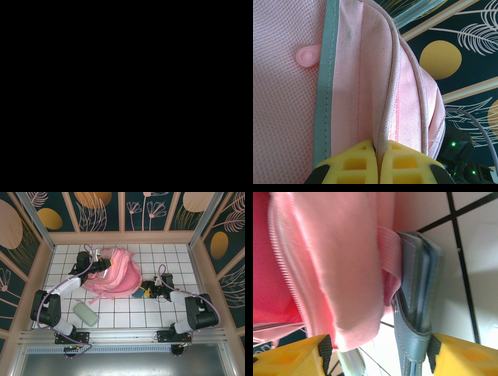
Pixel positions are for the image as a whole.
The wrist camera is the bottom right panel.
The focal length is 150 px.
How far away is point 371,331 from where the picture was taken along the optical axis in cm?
13.2

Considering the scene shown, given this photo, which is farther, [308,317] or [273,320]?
[273,320]

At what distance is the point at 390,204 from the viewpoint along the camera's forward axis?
114mm

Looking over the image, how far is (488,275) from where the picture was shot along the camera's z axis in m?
0.087

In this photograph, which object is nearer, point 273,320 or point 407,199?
point 407,199

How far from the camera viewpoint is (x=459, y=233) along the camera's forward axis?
9.5cm

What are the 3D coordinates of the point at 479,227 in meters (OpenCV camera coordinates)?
(0.059, -0.033, 0.085)

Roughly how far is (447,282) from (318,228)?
0.095 meters

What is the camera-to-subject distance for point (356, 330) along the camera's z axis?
12.1cm

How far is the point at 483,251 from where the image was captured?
8.6 cm

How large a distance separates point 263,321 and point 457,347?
222 mm

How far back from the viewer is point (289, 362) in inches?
2.66

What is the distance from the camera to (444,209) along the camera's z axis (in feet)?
0.326

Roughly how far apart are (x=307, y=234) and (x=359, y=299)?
0.174 feet

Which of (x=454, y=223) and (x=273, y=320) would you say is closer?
(x=454, y=223)

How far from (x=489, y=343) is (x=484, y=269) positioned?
0.048 meters

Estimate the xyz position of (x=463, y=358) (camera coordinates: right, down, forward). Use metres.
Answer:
(0.037, 0.030, 0.062)
